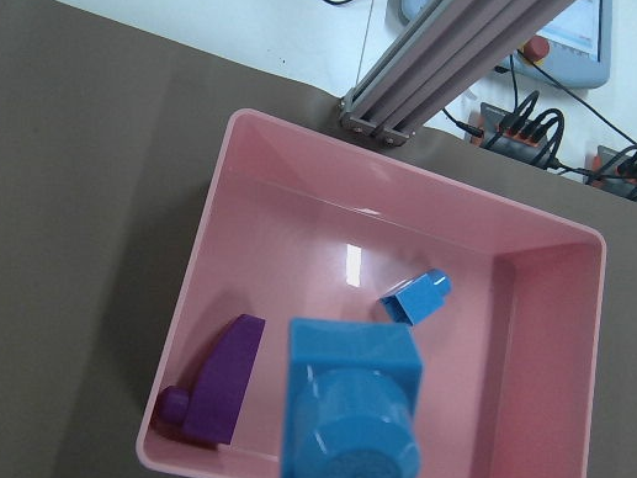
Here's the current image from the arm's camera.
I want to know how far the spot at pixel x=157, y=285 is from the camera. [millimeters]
Around 396 millimeters.
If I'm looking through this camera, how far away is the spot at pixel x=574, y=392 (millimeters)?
Around 429 millimeters.
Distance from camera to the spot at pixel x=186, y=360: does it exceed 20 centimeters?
Yes.
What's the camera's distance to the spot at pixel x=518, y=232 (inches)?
Around 17.8 inches.
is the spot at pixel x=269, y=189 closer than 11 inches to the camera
No.
